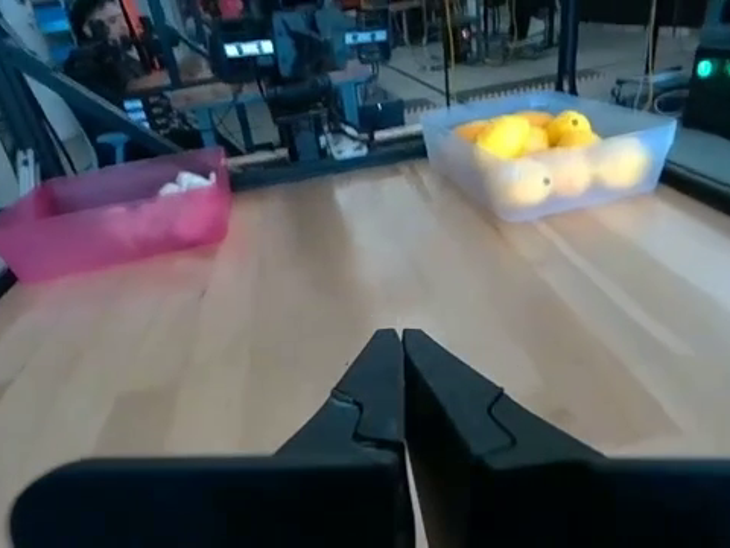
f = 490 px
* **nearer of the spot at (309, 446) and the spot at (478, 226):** spot at (309, 446)
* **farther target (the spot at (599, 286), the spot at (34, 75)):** spot at (34, 75)
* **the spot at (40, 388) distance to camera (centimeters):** 33.7
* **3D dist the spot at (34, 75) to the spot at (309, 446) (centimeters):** 73.5
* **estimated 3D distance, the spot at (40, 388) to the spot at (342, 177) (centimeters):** 41.7
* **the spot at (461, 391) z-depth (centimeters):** 7.6
